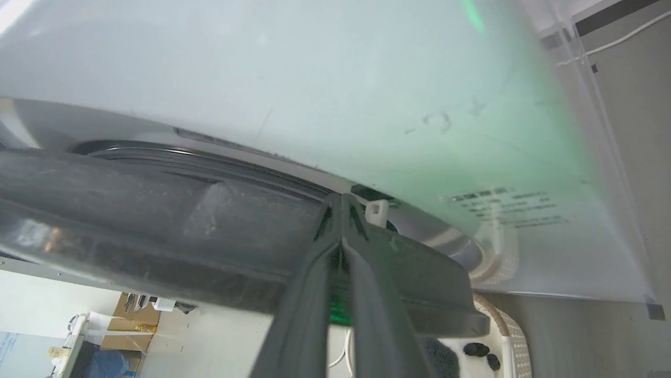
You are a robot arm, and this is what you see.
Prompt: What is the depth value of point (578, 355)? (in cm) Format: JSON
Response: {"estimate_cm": 37.6}

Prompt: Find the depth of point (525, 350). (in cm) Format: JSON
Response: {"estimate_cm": 39.0}

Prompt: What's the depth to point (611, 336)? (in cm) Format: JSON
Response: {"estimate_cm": 35.4}

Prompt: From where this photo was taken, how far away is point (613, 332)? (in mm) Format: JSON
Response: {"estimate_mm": 354}

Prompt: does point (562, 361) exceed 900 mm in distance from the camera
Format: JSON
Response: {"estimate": false}

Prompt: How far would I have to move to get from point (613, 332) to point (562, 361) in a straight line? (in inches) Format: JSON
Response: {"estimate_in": 3.4}

